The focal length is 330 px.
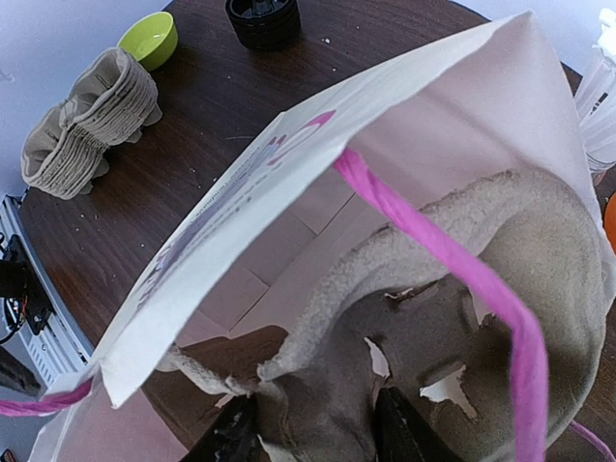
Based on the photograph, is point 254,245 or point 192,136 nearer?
point 254,245

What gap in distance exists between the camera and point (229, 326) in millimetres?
335

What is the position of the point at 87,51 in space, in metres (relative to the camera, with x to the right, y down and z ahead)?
(-0.427, -0.344, 0.468)

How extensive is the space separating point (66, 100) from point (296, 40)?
0.33m

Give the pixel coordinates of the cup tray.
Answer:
[502, 279]

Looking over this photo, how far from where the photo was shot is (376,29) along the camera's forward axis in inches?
14.98

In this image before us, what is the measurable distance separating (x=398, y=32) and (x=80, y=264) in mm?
550

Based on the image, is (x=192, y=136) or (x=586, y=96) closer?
(x=586, y=96)

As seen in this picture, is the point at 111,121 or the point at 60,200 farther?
the point at 60,200

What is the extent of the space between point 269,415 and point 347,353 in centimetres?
2.7

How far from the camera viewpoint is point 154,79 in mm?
441

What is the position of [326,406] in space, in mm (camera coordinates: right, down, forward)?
(4, 44, 74)

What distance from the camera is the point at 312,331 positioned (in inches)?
2.94

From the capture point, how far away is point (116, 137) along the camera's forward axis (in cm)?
35.9

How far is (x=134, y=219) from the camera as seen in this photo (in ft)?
1.28

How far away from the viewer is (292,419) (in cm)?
7.1

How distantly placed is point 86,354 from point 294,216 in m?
0.35

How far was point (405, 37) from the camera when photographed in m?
0.37
